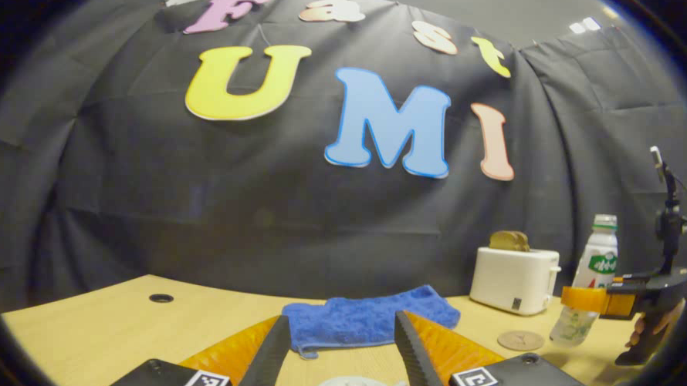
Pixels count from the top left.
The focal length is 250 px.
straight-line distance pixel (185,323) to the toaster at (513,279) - 0.71 m.
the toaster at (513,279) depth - 0.45 m.
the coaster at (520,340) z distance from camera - 0.28 m.
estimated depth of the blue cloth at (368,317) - 0.40 m.
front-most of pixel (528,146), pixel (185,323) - Pixel (185,323).
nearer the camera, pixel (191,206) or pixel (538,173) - Pixel (191,206).
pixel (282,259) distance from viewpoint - 0.59 m.
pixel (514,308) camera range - 0.42 m.
